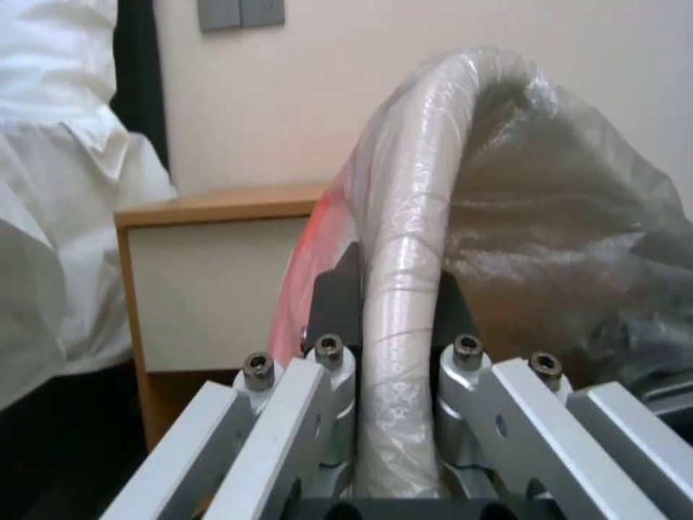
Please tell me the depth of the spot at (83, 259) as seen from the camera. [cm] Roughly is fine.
About 47 centimetres.
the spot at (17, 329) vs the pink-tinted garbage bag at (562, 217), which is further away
The spot at (17, 329).
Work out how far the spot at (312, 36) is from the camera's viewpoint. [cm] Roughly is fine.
About 70 centimetres.
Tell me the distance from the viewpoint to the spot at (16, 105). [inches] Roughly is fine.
About 19 inches.
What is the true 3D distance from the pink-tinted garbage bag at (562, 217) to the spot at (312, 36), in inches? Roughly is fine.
About 26 inches.
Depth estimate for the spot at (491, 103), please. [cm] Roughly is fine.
About 12 centimetres.
